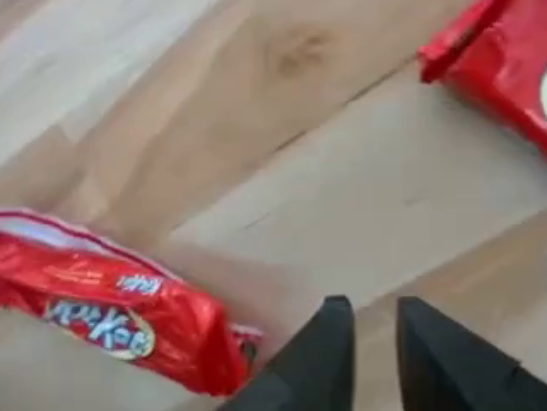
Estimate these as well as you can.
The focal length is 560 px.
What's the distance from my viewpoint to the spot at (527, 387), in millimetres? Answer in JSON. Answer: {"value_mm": 65}
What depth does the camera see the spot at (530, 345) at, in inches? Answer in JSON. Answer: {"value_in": 4.9}
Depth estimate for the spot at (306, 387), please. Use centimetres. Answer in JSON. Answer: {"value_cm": 6.8}
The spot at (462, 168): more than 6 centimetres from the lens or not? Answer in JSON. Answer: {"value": true}
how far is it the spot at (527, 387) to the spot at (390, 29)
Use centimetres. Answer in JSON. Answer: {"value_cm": 8.5}
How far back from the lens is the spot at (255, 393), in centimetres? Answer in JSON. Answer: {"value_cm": 6.7}
